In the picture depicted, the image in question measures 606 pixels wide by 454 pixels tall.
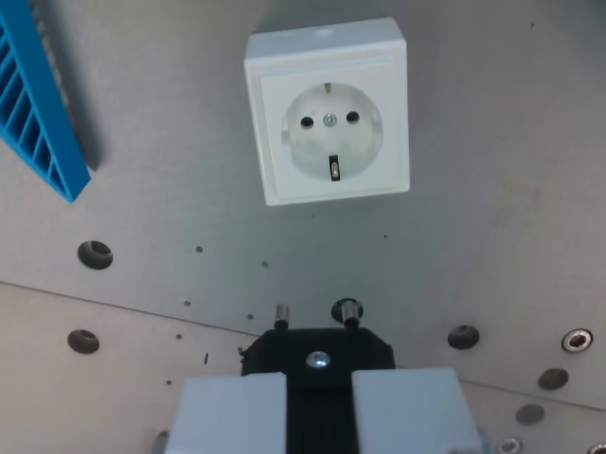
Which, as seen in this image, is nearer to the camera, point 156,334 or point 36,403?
point 156,334

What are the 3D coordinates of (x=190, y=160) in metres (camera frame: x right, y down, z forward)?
(-0.057, -0.035, 0.282)

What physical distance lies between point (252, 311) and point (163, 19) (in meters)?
0.160

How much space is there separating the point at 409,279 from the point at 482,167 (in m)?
0.072

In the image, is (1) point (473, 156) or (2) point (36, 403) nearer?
(1) point (473, 156)

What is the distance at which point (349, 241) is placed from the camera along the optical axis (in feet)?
0.998

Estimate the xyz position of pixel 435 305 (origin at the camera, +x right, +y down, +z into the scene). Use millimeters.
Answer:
(73, 41, 324)

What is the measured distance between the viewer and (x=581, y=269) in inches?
12.33

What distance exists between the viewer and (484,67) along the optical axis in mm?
262

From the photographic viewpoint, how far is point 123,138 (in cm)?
27.8

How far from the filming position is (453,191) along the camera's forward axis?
0.291 m

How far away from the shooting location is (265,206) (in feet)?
0.965

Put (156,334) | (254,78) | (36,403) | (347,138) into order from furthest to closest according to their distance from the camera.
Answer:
1. (36,403)
2. (156,334)
3. (347,138)
4. (254,78)

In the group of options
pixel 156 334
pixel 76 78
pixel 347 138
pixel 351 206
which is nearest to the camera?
pixel 347 138

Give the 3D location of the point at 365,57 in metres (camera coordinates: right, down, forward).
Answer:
(0.022, -0.065, 0.213)

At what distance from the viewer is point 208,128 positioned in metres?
0.275

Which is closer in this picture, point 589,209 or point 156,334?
point 589,209

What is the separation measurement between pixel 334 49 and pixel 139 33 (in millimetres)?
95

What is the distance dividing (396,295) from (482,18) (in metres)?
0.149

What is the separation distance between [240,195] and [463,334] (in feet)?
0.505

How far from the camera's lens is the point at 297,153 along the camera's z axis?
0.238 metres

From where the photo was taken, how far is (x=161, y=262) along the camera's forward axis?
31.1 centimetres

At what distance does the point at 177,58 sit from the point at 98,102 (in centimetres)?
4.4
